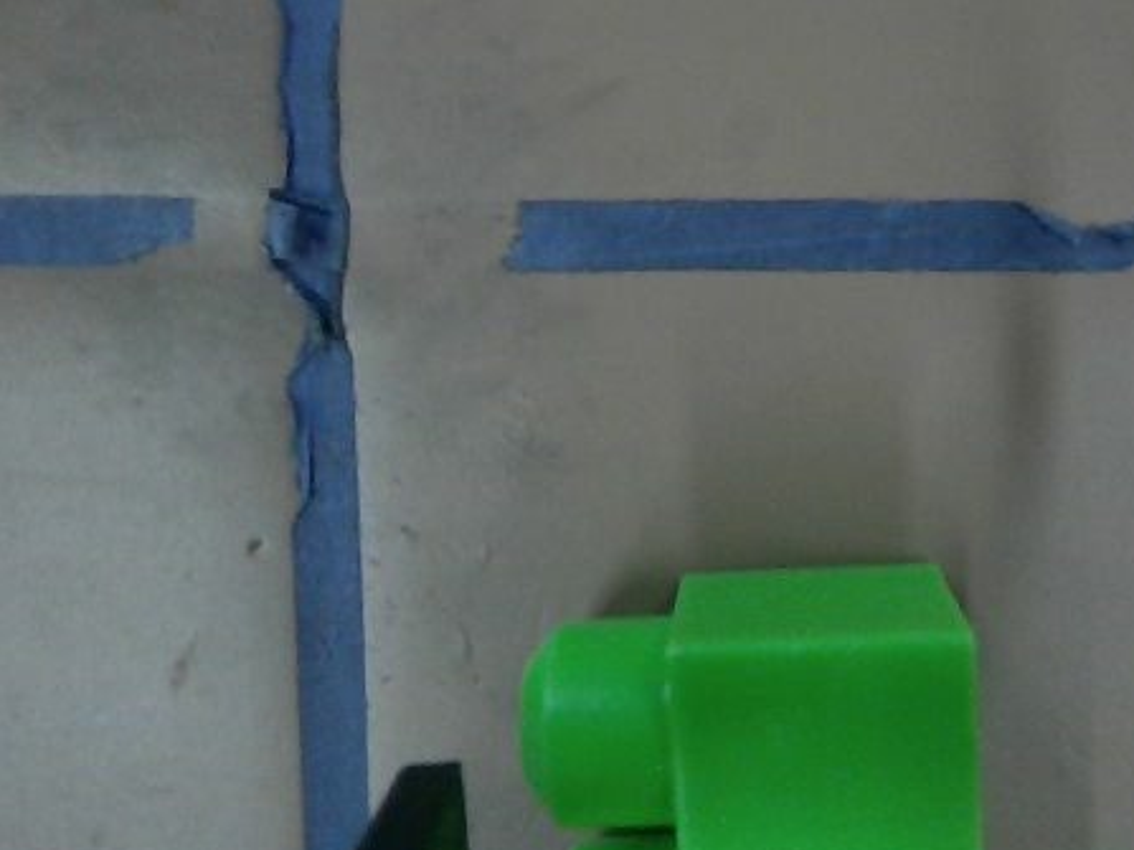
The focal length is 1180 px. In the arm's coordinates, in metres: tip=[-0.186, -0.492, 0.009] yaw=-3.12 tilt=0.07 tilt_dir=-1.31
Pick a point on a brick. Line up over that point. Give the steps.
Brick: at (790, 770)
Where the gripper would land: (817, 785)
Error right in the picture ≈ -0.004 m
Error up in the picture ≈ 0.008 m
Picture right, in the arm's axes = (cos(yaw), sin(yaw)) = (cos(-3.12), sin(-3.12)) = (-1.000, -0.022)
Picture up, in the arm's axes = (-sin(yaw), cos(yaw)) = (0.022, -1.000)
Move = error right × picture right + error up × picture up = -0.004 × (-1.000, -0.022) + 0.008 × (0.022, -1.000) = (0.004, -0.008) m
Goal = tip + move = (-0.186, -0.492) + (0.004, -0.008) = (-0.182, -0.500) m
Length of the move = √(0.004² + (-0.008)²) = 0.009 m
Lined up before the move (within 0.02 m)? 0.009 < 0.02, so yes
